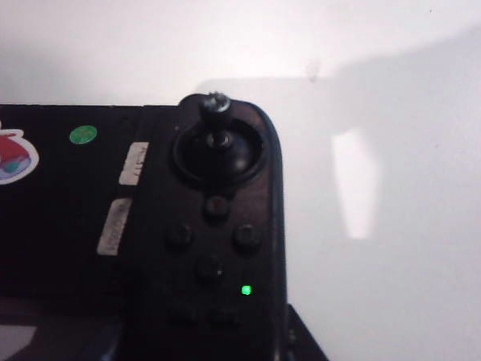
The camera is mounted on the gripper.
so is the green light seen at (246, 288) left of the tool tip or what No.
